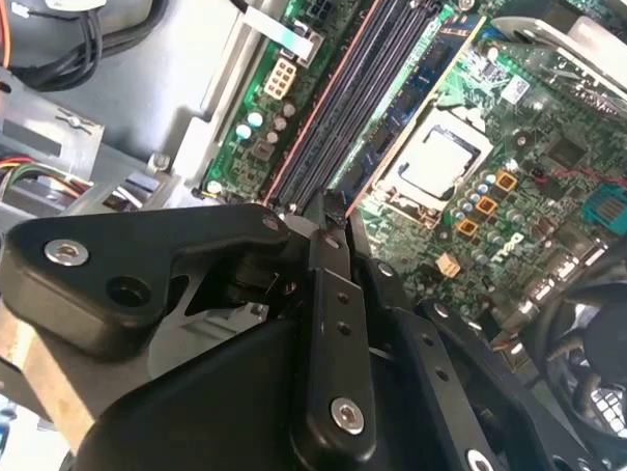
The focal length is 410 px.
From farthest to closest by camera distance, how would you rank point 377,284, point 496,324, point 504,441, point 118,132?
point 496,324
point 118,132
point 377,284
point 504,441

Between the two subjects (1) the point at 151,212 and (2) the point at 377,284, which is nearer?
(1) the point at 151,212

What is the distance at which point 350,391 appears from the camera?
0.07m

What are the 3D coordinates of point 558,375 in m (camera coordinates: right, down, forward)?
(0.135, 0.077, 0.222)

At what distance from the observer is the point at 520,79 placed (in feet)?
0.75

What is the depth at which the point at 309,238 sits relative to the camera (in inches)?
5.08

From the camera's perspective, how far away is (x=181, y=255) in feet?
0.28

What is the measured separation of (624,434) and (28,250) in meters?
0.23

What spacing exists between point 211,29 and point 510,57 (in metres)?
0.16

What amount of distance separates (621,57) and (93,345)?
20.2 cm

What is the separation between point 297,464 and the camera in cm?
6.0

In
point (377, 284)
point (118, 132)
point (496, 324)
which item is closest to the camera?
point (377, 284)

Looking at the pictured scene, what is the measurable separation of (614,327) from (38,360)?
0.24 m

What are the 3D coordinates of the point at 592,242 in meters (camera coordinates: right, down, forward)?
(0.179, 0.004, 0.259)

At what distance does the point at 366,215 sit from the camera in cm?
27.0

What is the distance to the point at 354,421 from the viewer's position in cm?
6.3

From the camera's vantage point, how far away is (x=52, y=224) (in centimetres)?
7.3

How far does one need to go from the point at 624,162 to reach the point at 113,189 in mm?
307

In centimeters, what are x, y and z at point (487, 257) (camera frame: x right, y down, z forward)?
(12.0, 1.5, 28.0)

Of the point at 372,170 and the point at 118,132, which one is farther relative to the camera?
the point at 118,132

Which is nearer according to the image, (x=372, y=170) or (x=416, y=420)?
(x=416, y=420)

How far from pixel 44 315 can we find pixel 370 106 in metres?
0.20

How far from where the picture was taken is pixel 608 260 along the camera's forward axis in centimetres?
22.4
